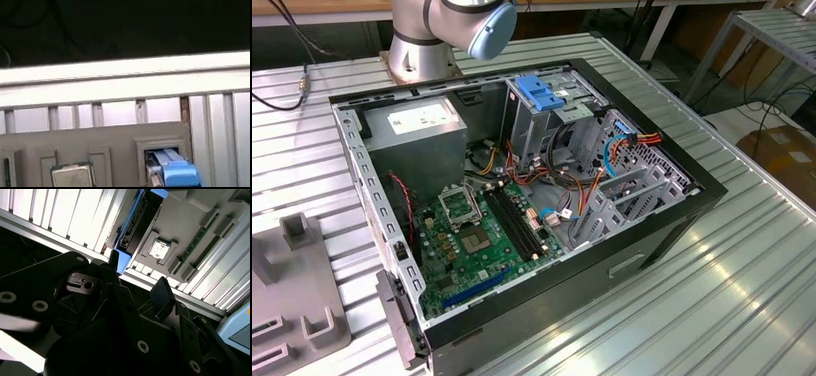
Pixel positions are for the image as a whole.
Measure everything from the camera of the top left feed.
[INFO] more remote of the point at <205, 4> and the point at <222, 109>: the point at <205, 4>
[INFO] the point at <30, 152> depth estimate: 34 cm
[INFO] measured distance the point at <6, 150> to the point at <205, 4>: 99 cm
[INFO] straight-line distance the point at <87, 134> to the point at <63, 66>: 7 cm
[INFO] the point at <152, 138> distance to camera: 34 cm
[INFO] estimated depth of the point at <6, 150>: 32 cm
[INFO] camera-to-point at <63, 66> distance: 35 cm
